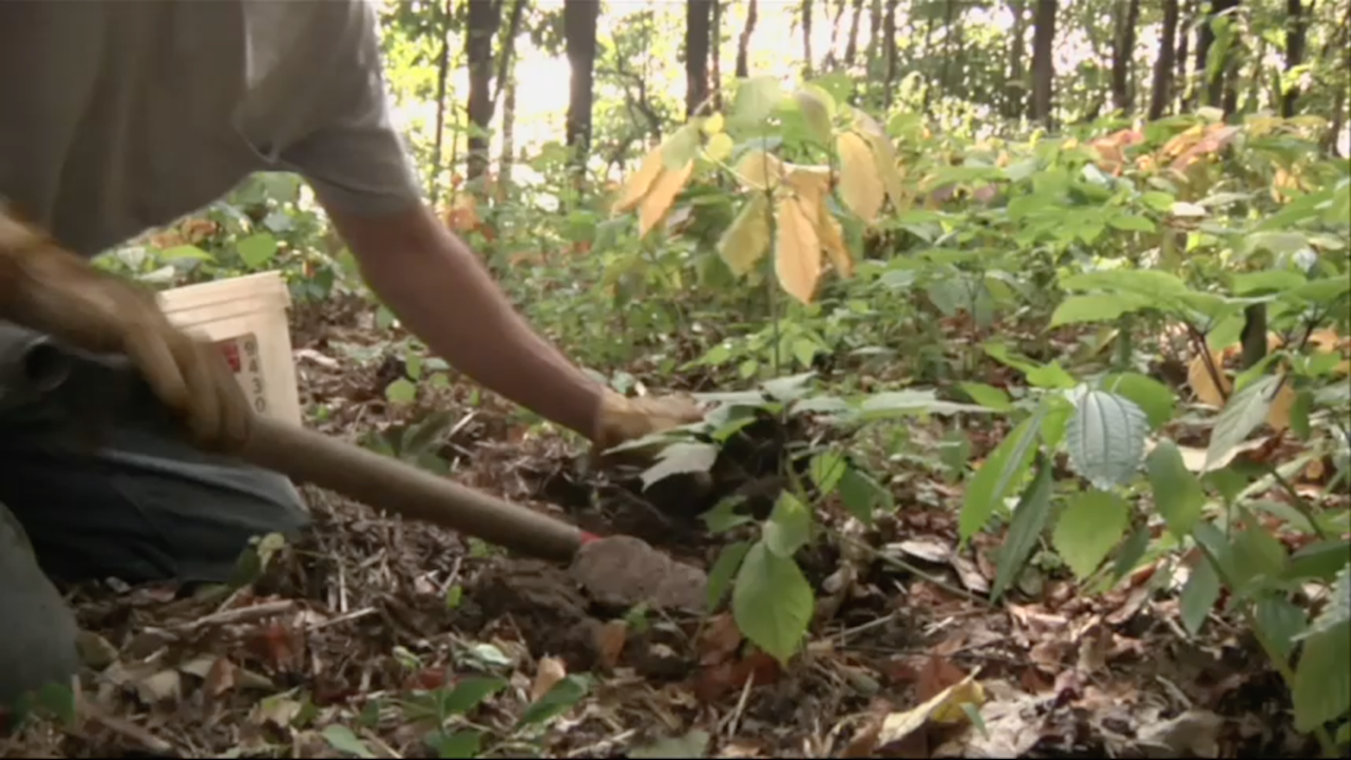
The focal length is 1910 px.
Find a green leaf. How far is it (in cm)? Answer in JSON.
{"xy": [1024, 529], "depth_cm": 175.0}
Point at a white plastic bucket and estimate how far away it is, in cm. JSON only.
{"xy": [245, 335], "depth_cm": 251.2}
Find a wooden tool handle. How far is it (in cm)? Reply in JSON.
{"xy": [405, 490], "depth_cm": 204.2}
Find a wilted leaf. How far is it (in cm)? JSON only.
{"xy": [772, 602], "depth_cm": 178.2}
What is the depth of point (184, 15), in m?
2.347
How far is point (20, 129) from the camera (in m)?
2.355
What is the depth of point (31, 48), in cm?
230.1
